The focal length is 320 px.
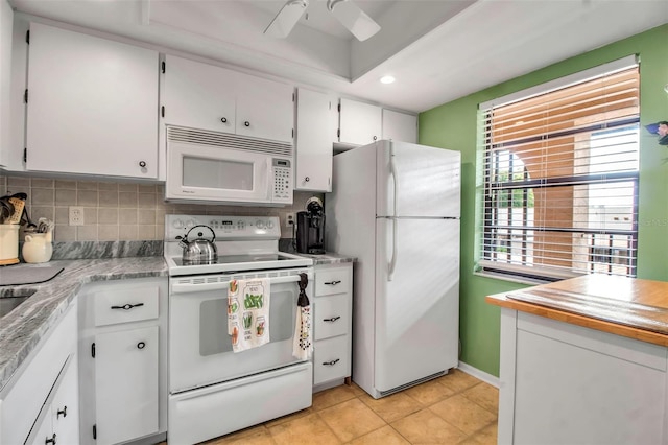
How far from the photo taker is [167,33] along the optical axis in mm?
1775

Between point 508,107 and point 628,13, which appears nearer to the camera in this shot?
point 628,13

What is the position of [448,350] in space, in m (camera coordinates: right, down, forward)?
(0.89, 0.99, 2.46)

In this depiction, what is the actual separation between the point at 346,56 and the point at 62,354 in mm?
2349

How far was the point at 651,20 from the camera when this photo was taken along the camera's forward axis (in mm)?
1627

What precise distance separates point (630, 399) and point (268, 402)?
1666 millimetres

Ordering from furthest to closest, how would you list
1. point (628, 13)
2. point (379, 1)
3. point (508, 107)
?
point (508, 107) > point (379, 1) > point (628, 13)

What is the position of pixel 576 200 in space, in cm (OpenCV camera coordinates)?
(154, -14, 202)

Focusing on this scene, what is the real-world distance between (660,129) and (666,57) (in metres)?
0.40

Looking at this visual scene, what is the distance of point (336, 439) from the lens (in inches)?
69.4

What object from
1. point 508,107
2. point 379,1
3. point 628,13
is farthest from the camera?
point 508,107

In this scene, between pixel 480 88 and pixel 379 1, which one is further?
pixel 480 88

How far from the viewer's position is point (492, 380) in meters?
2.38

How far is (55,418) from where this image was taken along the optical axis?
1.02 meters

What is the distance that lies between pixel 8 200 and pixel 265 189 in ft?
4.43

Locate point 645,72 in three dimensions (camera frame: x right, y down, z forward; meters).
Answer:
(1.69, -0.81, 1.72)

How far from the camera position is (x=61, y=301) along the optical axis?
3.42 ft

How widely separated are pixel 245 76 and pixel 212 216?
0.98m

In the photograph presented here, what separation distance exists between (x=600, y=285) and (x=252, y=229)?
2.06m

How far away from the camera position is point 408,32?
6.06 feet

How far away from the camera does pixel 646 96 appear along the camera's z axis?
1.71 meters

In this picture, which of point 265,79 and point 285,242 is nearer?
point 265,79

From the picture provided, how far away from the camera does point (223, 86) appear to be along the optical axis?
2.06 meters
